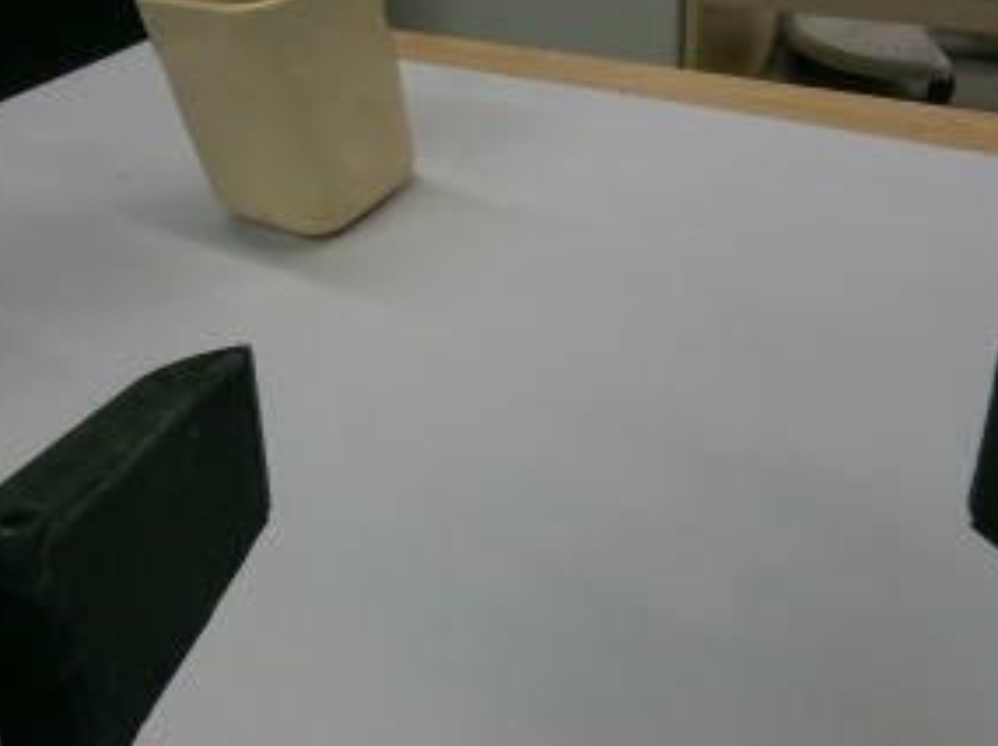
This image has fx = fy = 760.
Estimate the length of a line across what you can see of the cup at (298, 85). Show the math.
Physical size ≈ 9.6 cm
Edges: (188, 126), (392, 52)
Size in the image = sqrt((392 - 188)^2 + (126 - 52)^2) = 217 px
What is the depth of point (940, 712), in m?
0.177
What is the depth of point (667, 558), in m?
0.214
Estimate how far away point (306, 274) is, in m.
0.336
